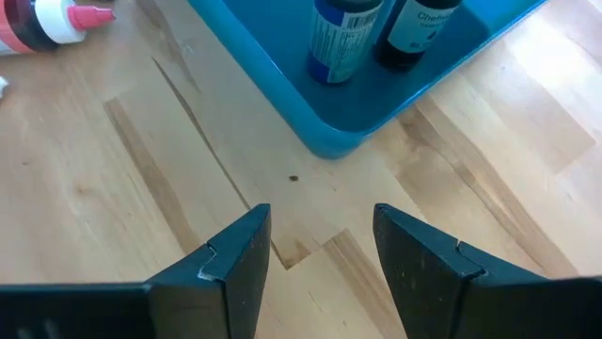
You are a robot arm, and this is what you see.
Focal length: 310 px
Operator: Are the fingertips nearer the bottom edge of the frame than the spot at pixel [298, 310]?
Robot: no
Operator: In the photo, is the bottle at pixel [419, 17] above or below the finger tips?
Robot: above
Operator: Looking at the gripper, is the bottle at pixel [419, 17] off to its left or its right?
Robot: right
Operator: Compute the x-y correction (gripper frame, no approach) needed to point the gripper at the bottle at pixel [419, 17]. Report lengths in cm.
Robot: right: 5.3 cm; up: 7.5 cm
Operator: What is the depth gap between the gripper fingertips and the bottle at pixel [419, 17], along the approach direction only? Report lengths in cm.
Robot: ~8.7 cm
